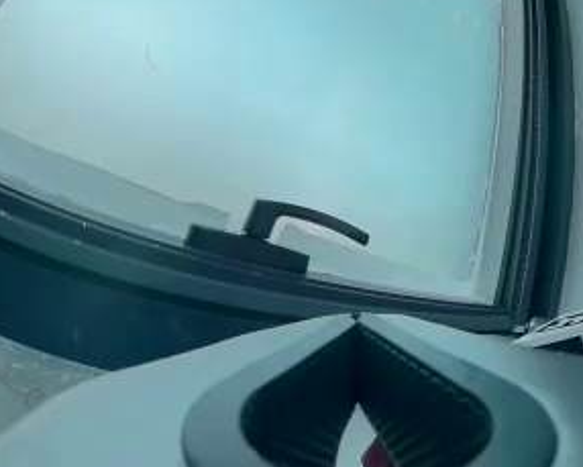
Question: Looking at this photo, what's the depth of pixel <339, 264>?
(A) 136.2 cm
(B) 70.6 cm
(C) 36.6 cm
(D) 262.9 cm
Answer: (C) 36.6 cm

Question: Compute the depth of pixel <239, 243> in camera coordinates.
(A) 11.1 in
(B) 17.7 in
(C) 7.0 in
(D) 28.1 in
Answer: (A) 11.1 in

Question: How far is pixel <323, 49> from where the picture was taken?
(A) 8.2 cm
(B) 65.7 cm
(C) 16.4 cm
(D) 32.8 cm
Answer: (D) 32.8 cm

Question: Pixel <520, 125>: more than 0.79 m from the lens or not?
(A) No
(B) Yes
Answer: (A) No

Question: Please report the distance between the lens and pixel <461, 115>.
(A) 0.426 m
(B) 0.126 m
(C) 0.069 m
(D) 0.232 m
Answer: (A) 0.426 m

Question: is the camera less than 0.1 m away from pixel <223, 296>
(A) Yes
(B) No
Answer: (B) No

